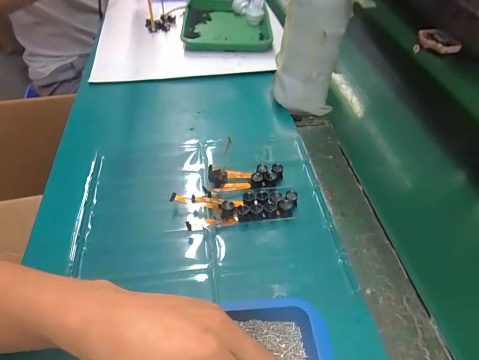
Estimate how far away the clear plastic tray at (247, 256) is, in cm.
34.5
